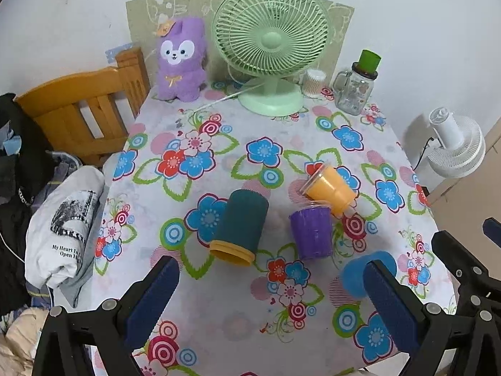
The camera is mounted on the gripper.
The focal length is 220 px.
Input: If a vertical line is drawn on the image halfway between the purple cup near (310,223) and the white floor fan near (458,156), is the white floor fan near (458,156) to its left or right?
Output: right
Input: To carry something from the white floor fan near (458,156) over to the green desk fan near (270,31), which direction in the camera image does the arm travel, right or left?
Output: left
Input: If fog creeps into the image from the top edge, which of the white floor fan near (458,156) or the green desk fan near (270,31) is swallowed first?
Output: the green desk fan
